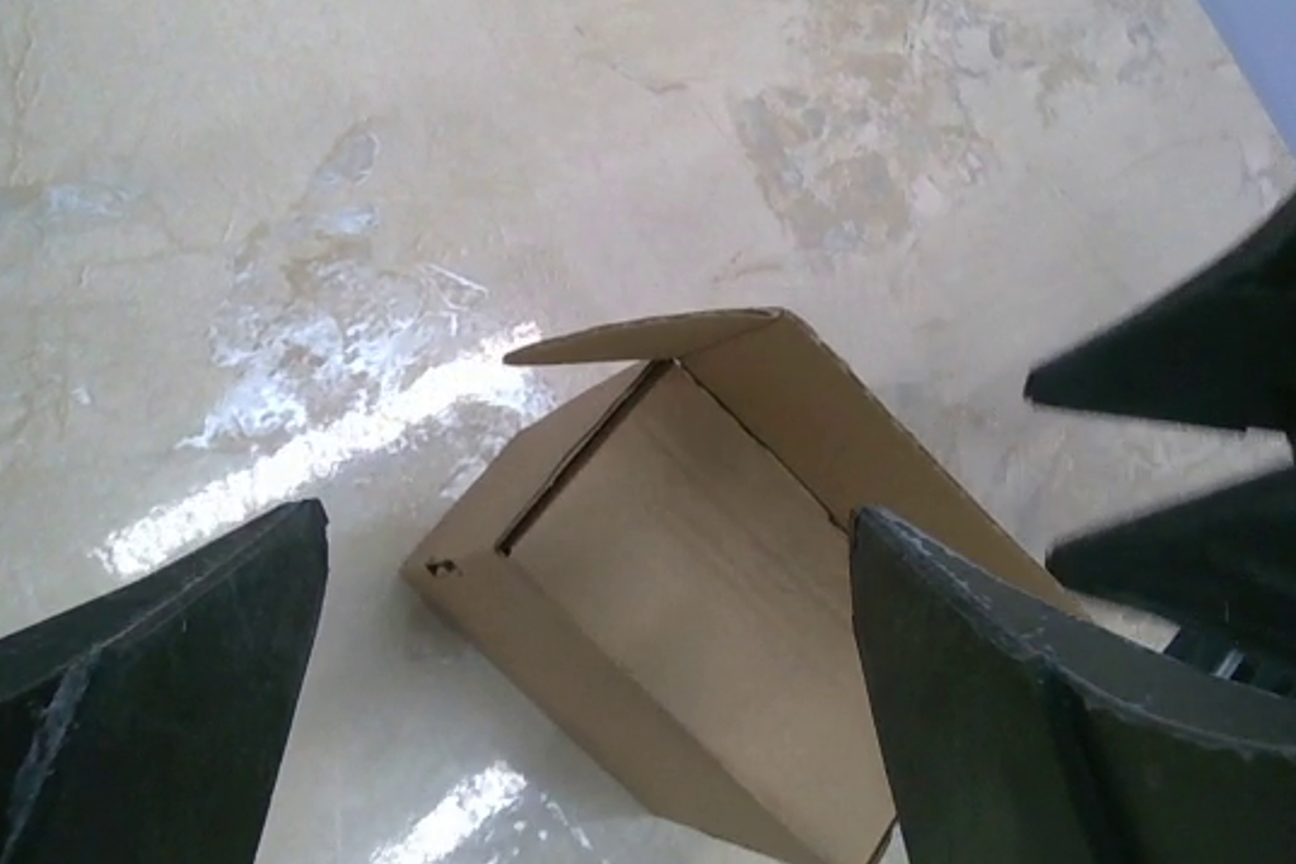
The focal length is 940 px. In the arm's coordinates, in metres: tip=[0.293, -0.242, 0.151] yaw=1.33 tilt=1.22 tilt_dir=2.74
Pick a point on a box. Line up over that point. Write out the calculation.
Box: pixel (645, 556)
Going straight down, the gripper lands at: (399, 607)
Gap right in the picture ≈ 0.037 m
Gap up in the picture ≈ 0.005 m
Picture right, in the arm's axes = (cos(yaw), sin(yaw)) = (cos(1.33), sin(1.33)) = (0.238, 0.971)
Picture up, in the arm's axes = (-sin(yaw), cos(yaw)) = (-0.971, 0.238)
Move = gap right × picture right + gap up × picture up = 0.037 × (0.238, 0.971) + 0.005 × (-0.971, 0.238) = (0.004, 0.037) m
Goal = tip + move = (0.293, -0.242) + (0.004, 0.037) = (0.297, -0.205) m
Length of the move = √(0.004² + 0.037²) = 0.037 m
Lined up already (within 0.02 m)? 0.037 ≥ 0.02, so no
